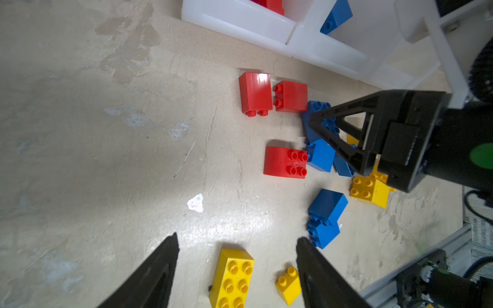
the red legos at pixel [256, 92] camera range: 187 millimetres
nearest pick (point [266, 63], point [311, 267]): Point [311, 267]
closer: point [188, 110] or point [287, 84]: Point [188, 110]
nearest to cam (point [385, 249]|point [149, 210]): Point [149, 210]
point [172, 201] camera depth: 165 millimetres
